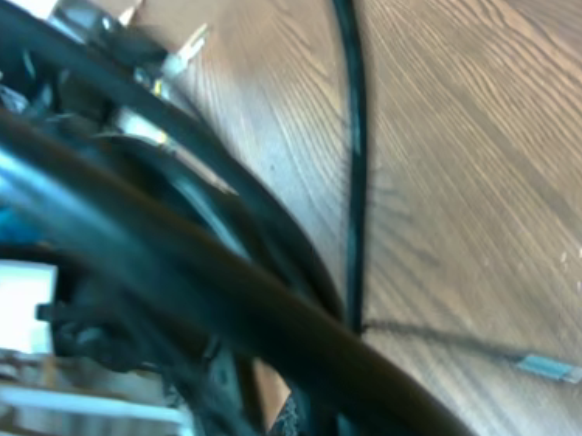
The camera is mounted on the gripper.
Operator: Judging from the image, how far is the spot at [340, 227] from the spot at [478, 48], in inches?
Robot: 7.4
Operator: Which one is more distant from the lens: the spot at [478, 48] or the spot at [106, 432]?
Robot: spot at [106, 432]
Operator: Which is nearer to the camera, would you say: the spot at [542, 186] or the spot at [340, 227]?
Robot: spot at [542, 186]
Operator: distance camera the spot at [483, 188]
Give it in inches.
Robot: 13.7
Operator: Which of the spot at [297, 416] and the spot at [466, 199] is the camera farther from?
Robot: spot at [466, 199]
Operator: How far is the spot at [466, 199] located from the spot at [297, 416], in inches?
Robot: 12.2
